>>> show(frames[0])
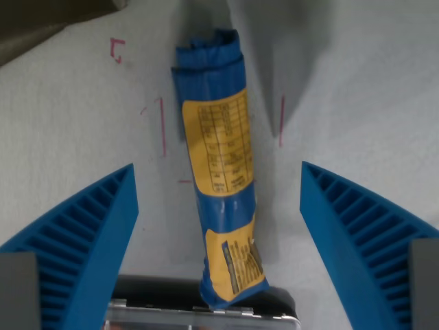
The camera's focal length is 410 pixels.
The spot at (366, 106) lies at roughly 22 cm from the camera.
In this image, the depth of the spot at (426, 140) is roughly 23 cm.
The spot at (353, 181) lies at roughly 24 cm from the camera.
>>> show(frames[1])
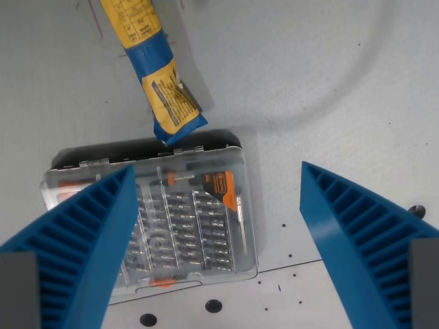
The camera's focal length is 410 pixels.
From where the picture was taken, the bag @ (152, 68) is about 30 cm away.
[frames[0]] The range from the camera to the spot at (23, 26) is 19 cm.
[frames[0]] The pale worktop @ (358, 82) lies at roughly 22 cm from the camera.
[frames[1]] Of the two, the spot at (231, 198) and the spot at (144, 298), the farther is the spot at (144, 298).
